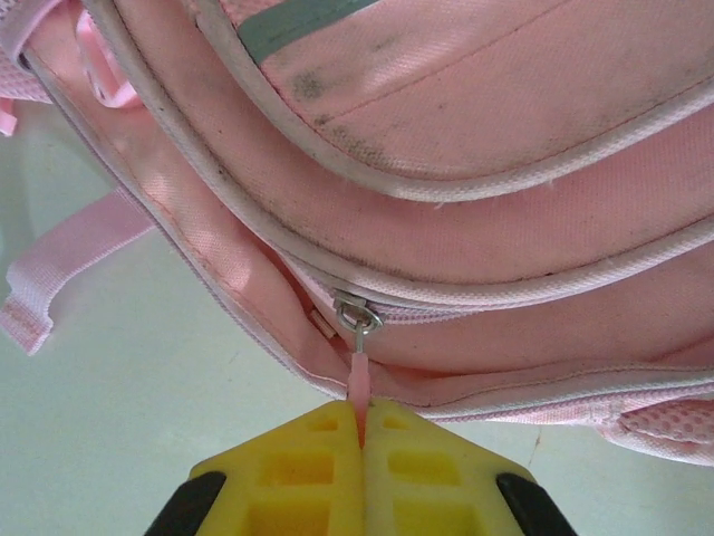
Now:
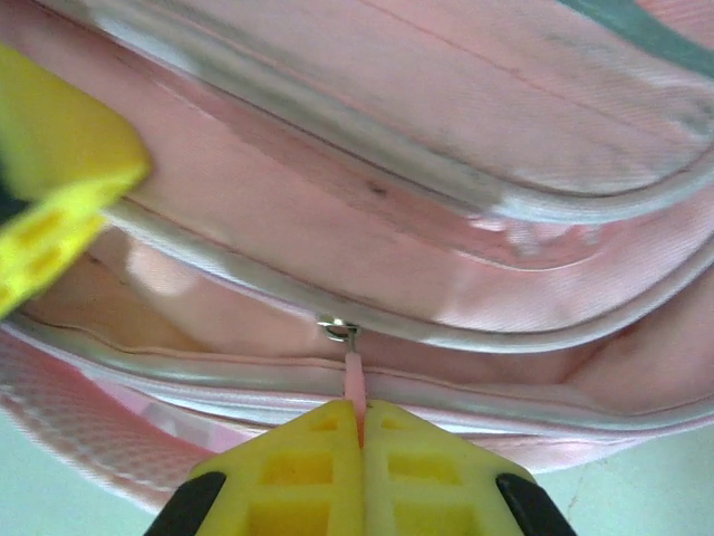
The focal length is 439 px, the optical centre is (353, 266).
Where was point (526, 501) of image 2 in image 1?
on the gripper
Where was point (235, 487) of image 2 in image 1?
on the gripper
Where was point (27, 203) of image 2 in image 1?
moved
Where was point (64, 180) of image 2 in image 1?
moved
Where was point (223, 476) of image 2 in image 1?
on the gripper
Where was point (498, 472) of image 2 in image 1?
on the gripper
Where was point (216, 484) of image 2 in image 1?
on the gripper
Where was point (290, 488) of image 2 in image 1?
on the gripper
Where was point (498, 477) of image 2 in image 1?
on the gripper
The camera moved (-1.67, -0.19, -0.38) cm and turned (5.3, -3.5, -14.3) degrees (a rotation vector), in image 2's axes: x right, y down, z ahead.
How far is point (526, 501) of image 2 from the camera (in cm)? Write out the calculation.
Same point in image 1: it moves with the camera, so can't triangulate
Estimated depth ≈ 5.7 cm
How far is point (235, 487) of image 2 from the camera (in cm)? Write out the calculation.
Same point in image 1: it moves with the camera, so can't triangulate
Estimated depth ≈ 6.0 cm
